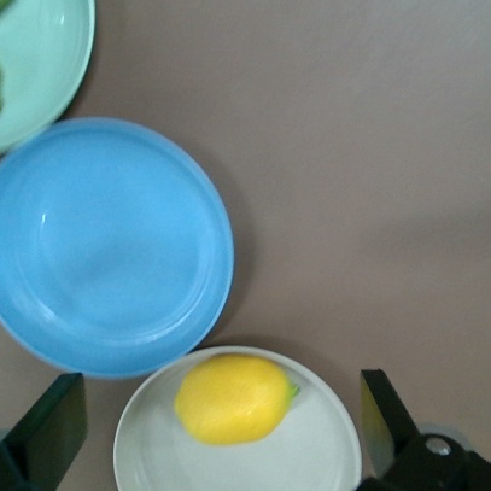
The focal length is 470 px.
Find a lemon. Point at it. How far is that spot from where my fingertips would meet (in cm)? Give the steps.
Where the fingertips would meet: pixel (224, 378), depth ≈ 16.4 cm
Lemon: pixel (233, 398), depth ≈ 33.6 cm
Ahead = object depth − fingertip depth = 33.6 − 16.4 = 17.2 cm
Right of the fingertips ≈ -0.5 cm
Down from the fingertips ≈ 7.8 cm
Total distance = √(ahead² + right² + down²) = √(17.2² + (-0.5)² + 7.8²) = 18.9 cm
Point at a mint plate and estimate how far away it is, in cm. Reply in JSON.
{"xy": [46, 25], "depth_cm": 35.4}
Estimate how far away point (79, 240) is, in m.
0.376
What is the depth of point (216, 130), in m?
0.350
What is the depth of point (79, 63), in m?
0.348
